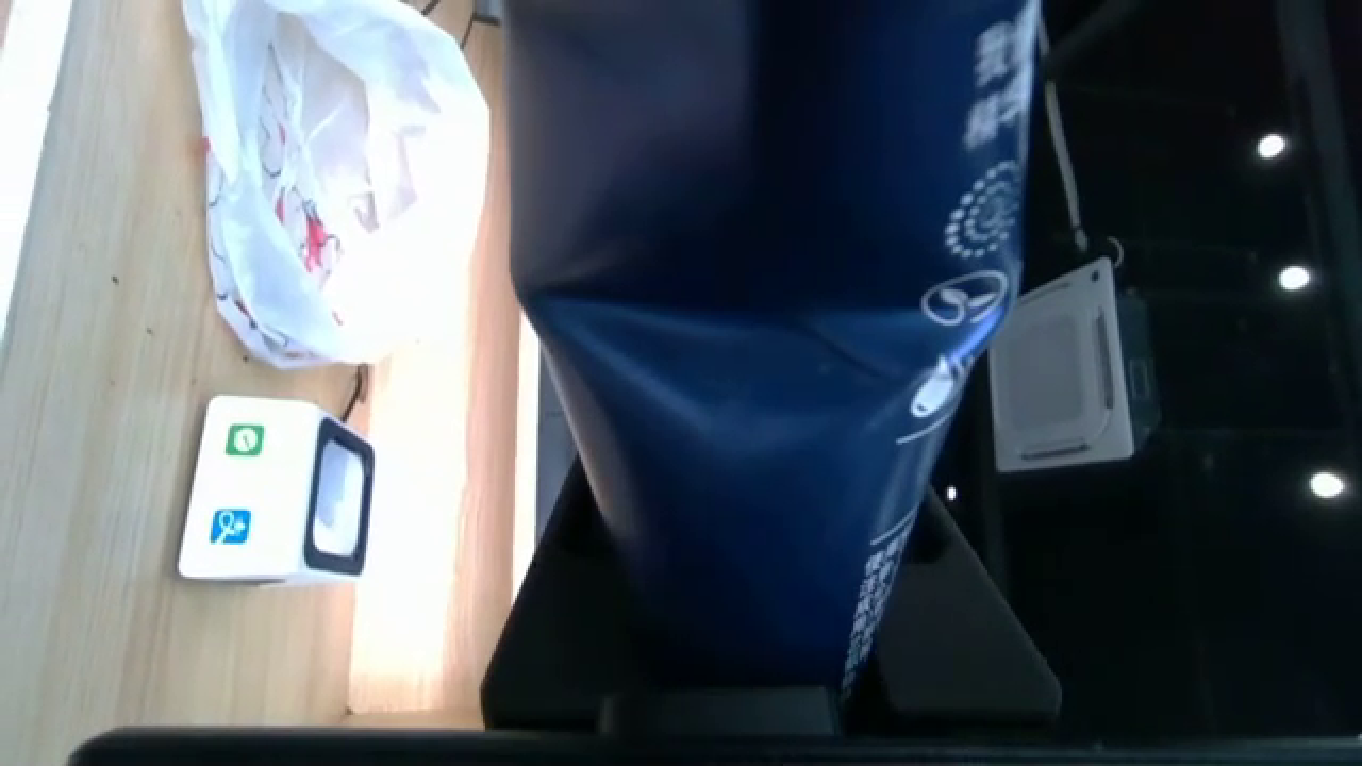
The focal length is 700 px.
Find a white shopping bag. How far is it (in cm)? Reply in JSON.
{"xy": [318, 171], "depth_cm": 54.7}
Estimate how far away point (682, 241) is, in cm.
5.0
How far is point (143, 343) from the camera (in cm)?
31.5
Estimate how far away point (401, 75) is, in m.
0.570
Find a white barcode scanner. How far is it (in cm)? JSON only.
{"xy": [277, 496], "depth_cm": 34.3}
